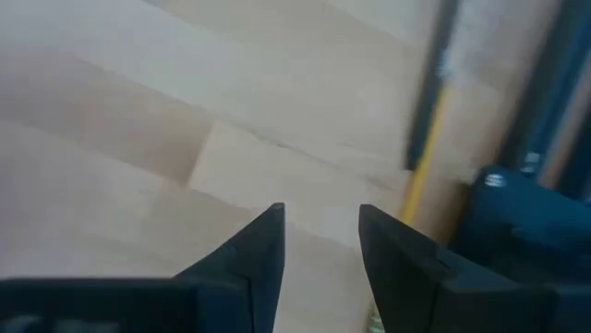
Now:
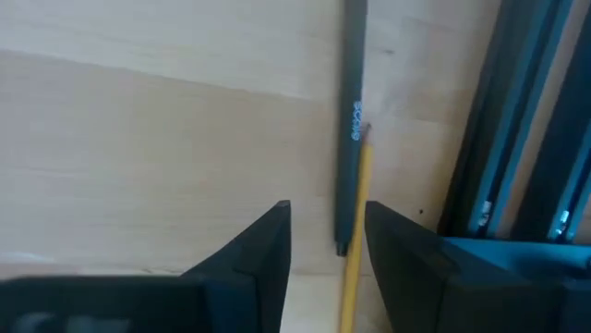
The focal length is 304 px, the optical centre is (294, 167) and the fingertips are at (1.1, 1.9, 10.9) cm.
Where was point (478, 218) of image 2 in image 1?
[525, 166]
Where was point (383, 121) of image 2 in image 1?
[459, 76]
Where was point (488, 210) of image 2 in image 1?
[536, 160]
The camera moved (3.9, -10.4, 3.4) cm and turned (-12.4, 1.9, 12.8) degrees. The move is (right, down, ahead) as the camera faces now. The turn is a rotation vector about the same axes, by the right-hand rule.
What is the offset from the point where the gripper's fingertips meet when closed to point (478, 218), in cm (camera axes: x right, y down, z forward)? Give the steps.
Same point in image 1: (525, 166)
Lens distortion: small
Corrected for the turn = (525, 166) rotated by (12.4, -1.9, -12.8) degrees = (506, 49)
Disparity in y = 49 - 218 = -169 px
Pixels from centre = 49 - 167 = -118 px
Depth = (focal length · move down - pixels from centre · move ahead) / disparity = (304 · (-10.4) - (-118) · 3.4) / (-169) = (-3161.6 - (-401.2)) / (-169) = -2760.4 / (-169) = 16.3 cm
Right of the camera = (x - centre x) · depth / focal length = (478 - 294) · 16.3 / 304 = 9.9 cm
Down from the camera = (y - centre y) · depth / focal length = (218 - 167) · 16.3 / 304 = 2.7 cm
From the fingertips = (right, down, depth) - fingertips = (9.9, 2.7, 16.3) - (1.1, 1.9, 10.9) = (8.8, 0.8, 5.4) cm
Between the fingers? no
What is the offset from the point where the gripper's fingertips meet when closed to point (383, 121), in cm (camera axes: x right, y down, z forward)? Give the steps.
Same point in image 1: (459, 76)
Lens distortion: small
Corrected for the turn = (459, 76) rotated by (12.4, -1.9, -12.8) degrees = (429, -37)
Disparity in y = -37 - 121 = -158 px
Pixels from centre = -37 - 167 = -204 px
Depth = (focal length · move down - pixels from centre · move ahead) / disparity = (304 · (-10.4) - (-204) · 3.4) / (-158) = (-3161.6 - (-693.6)) / (-158) = -2468 / (-158) = 15.6 cm
Right of the camera = (x - centre x) · depth / focal length = (383 - 294) · 15.6 / 304 = 4.6 cm
Down from the camera = (y - centre y) · depth / focal length = (121 - 167) · 15.6 / 304 = -2.4 cm
From the fingertips = (right, down, depth) - fingertips = (4.6, -2.4, 15.6) - (1.1, 1.9, 10.9) = (3.5, -4.3, 4.7) cm
Between the fingers? no
